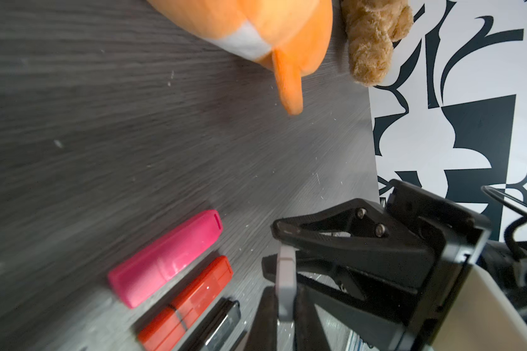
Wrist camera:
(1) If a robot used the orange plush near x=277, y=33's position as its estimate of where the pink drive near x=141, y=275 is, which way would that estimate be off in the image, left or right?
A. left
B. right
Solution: B.
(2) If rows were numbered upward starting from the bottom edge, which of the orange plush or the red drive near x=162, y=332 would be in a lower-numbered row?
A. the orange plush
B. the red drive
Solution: B.
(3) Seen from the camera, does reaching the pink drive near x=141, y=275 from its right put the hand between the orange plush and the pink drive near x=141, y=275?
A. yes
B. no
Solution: A.
